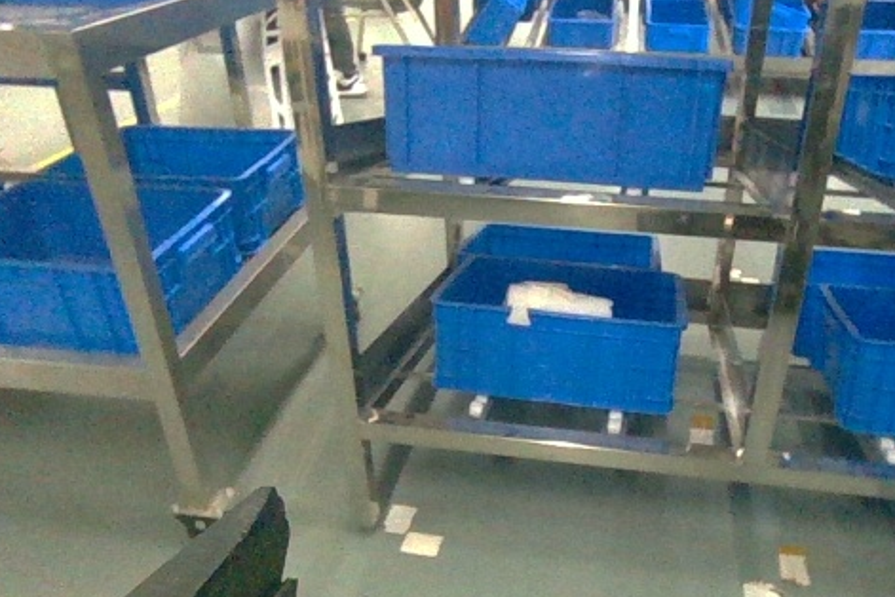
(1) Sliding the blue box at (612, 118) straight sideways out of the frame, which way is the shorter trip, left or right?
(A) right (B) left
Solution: A
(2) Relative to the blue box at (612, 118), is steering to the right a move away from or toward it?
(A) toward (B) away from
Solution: A
